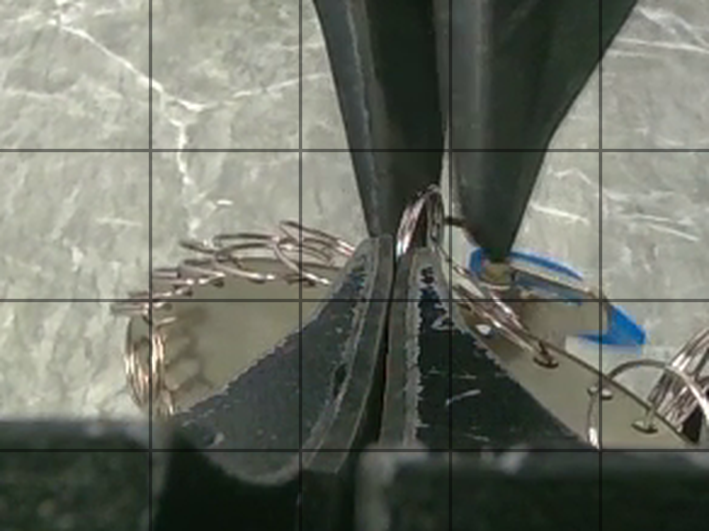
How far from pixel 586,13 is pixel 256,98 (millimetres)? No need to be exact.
432 mm
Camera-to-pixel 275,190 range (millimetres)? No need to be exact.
538 mm
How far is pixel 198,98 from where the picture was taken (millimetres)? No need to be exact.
603 mm
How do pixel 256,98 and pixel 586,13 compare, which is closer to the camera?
pixel 586,13
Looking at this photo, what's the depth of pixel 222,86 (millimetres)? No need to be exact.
605 mm
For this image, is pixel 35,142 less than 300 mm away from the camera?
no
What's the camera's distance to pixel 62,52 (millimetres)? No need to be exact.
665 mm
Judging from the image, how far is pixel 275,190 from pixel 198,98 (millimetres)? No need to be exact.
106 mm
